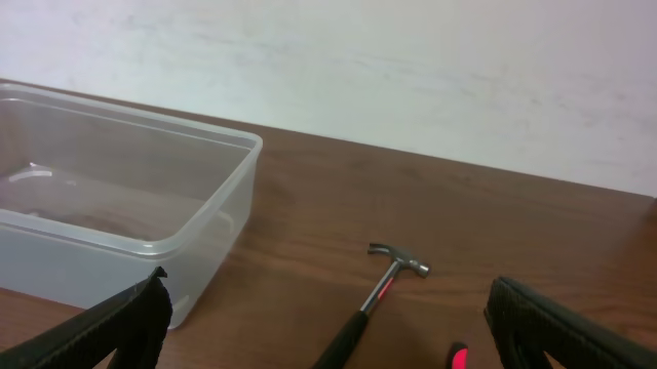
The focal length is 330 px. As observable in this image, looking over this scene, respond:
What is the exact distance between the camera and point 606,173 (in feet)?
1.869

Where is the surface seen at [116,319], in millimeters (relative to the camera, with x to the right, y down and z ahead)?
(-48, 31, 75)

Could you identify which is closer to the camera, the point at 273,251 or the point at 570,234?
the point at 273,251

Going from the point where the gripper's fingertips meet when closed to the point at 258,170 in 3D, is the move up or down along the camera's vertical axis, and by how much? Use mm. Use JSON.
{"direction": "up", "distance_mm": 53}

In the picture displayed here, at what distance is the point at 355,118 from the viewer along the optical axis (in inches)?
22.53

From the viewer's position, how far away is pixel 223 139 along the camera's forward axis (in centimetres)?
32.6

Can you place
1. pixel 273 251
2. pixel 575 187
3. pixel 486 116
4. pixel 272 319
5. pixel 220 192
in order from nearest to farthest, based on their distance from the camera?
pixel 220 192 < pixel 272 319 < pixel 273 251 < pixel 486 116 < pixel 575 187

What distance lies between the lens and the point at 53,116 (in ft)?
1.201

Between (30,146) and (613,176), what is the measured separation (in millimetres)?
863

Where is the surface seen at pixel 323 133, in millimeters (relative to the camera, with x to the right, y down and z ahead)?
(-3, -88, 595)

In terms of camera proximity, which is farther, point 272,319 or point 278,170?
point 278,170

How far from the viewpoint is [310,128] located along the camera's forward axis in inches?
23.40

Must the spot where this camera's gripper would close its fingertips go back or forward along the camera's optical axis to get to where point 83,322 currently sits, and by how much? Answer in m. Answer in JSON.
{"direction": "back", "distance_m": 0.026}

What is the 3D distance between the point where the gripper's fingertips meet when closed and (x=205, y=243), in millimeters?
186

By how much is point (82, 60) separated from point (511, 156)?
2.560 feet

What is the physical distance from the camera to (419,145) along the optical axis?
582mm

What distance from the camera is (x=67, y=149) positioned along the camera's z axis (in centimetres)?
38.7

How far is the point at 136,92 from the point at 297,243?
18.45 inches

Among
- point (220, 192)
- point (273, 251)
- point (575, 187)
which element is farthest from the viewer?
point (575, 187)

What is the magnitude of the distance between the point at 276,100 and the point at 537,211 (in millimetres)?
448

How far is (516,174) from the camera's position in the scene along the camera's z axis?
0.592 metres

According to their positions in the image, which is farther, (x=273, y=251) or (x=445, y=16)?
(x=445, y=16)

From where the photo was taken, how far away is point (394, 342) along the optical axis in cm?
27.1

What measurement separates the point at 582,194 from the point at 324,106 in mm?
465

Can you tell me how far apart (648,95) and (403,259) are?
47.9 centimetres

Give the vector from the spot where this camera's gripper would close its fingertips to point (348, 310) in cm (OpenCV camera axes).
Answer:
(2.0, 7.7, 19.7)

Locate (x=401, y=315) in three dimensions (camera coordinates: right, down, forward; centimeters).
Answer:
(6.8, 11.8, 29.5)
